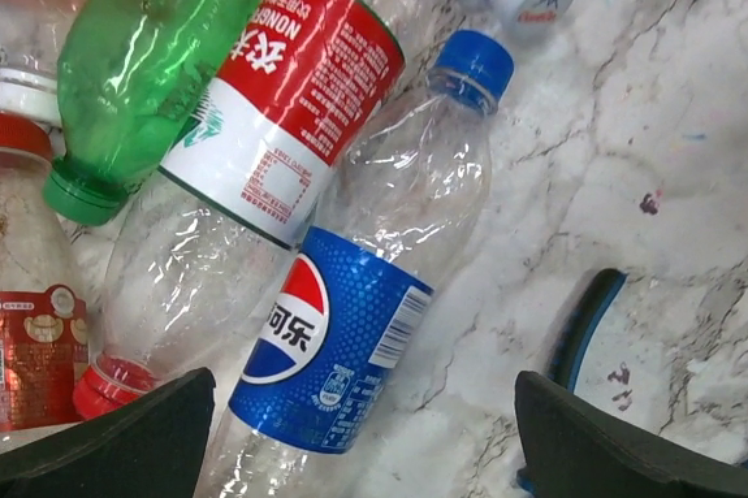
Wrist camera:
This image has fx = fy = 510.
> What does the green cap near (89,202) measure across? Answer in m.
0.020 metres
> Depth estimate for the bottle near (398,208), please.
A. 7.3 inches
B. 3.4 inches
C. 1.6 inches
A
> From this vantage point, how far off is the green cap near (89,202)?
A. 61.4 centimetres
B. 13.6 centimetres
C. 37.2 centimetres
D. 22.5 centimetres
D
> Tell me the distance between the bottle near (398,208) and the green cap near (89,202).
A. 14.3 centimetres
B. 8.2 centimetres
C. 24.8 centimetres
A
